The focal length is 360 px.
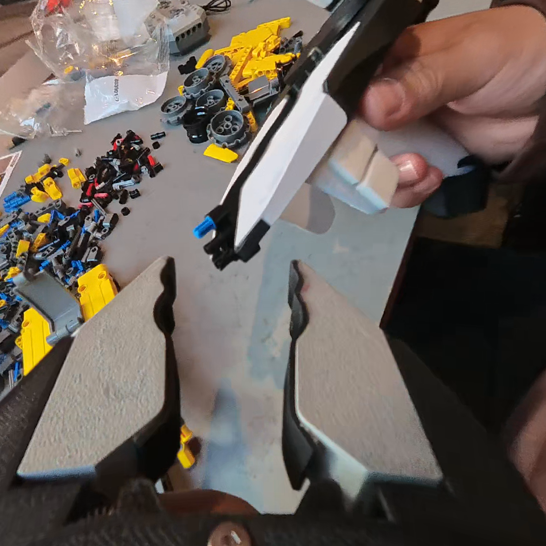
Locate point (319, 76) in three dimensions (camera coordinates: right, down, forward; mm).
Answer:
(17, -77, 150)

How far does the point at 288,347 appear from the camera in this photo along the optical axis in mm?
213

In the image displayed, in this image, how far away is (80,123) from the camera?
44.3 centimetres

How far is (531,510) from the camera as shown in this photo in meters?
0.060

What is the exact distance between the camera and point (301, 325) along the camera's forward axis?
10.3 centimetres

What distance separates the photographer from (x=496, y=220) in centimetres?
102.5

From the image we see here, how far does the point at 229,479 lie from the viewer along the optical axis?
0.178 meters

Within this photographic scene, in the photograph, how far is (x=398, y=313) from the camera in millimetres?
321

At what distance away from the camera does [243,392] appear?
203mm

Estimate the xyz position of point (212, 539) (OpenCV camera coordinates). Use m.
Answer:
(-0.009, 0.038, 0.048)

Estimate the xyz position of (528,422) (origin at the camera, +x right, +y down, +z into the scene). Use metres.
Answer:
(0.141, 0.085, 0.214)

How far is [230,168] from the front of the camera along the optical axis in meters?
0.322

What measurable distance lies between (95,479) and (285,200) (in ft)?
0.353

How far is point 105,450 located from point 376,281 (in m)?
0.192
